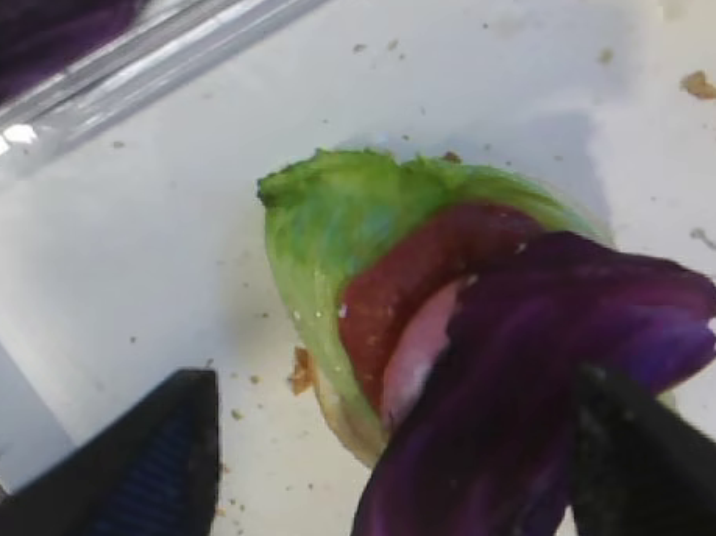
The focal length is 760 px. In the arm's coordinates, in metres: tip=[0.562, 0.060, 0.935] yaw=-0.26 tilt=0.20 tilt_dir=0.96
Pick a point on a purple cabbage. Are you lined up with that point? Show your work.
Purple cabbage: pixel (467, 494)
Where the gripper would land: (373, 312)
Gap right in the image ≈ 0.016 m
Gap up in the image ≈ -0.028 m
Image right, in the arm's axes = (cos(yaw), sin(yaw)) = (cos(-0.26), sin(-0.26)) = (0.966, -0.257)
Image up, in the arm's axes = (-sin(yaw), cos(yaw)) = (0.257, 0.966)
Move = gap right × image right + gap up × image up = 0.016 × (0.966, -0.257) + (-0.028) × (0.257, 0.966) = (0.008, -0.031) m
Target = tip + move = (0.562, 0.060) + (0.008, -0.031) = (0.570, 0.029) m
Distance to move = √(0.008² + (-0.031)²) = 0.032 m
Lined up (within 0.02 m)? 0.032 ≥ 0.02, so no
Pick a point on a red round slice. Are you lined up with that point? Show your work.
Red round slice: pixel (470, 234)
Where the gripper would land: (373, 312)
Gap right in the image ≈ 0.023 m
Gap up in the image ≈ 0.018 m
Image right, in the arm's axes = (cos(yaw), sin(yaw)) = (cos(-0.26), sin(-0.26)) = (0.966, -0.257)
Image up, in the arm's axes = (-sin(yaw), cos(yaw)) = (0.257, 0.966)
Move = gap right × image right + gap up × image up = 0.023 × (0.966, -0.257) + 0.018 × (0.257, 0.966) = (0.027, 0.011) m
Target = tip + move = (0.562, 0.060) + (0.027, 0.011) = (0.589, 0.071) m
Distance to move = √(0.027² + 0.011²) = 0.029 m
Lined up (within 0.02 m)? 0.029 ≥ 0.02, so no
